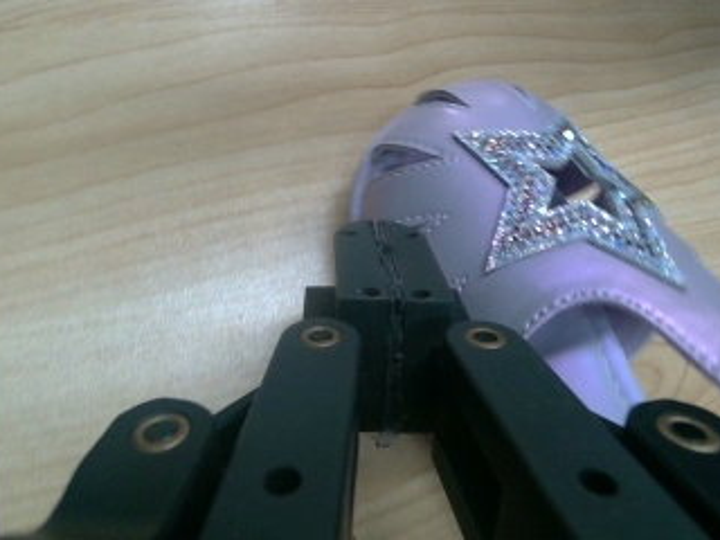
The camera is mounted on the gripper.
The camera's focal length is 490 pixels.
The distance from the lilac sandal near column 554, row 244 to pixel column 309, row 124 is 0.084 meters.
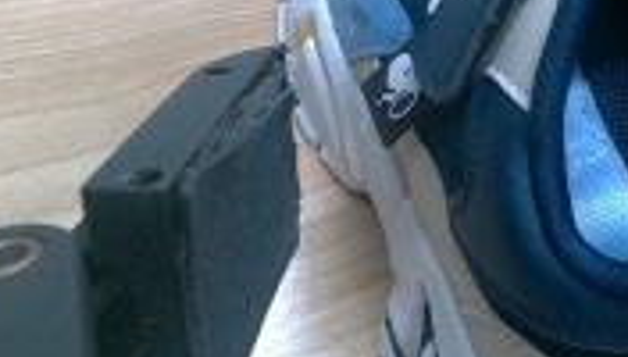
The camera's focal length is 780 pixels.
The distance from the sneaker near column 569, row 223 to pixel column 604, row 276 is 0.012 meters.
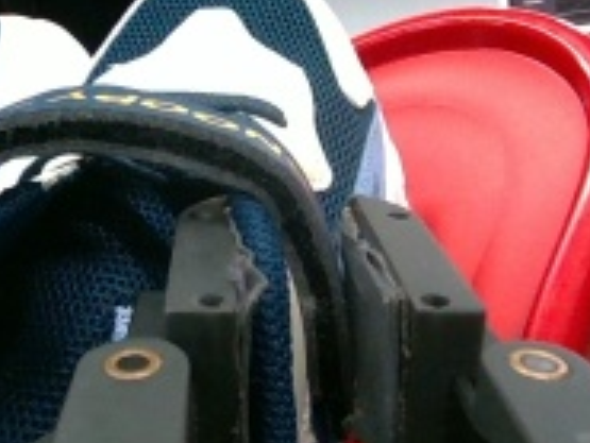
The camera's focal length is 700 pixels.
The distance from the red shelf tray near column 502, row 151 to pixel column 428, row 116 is 0.031 meters.
